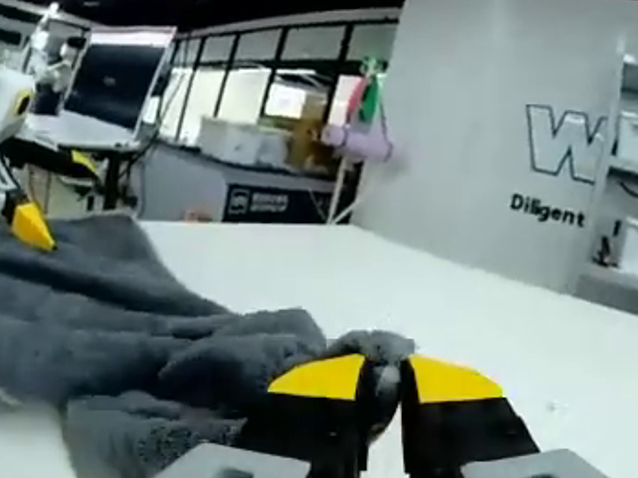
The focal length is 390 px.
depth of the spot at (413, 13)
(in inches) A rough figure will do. Approx. 102 inches
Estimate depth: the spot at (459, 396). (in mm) Approx. 87 millimetres
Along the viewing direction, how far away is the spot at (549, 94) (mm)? Approx. 2158 millimetres
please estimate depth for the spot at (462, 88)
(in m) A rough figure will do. Approx. 2.48 metres
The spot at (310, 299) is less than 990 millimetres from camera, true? Yep
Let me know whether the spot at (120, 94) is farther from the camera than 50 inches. Nope
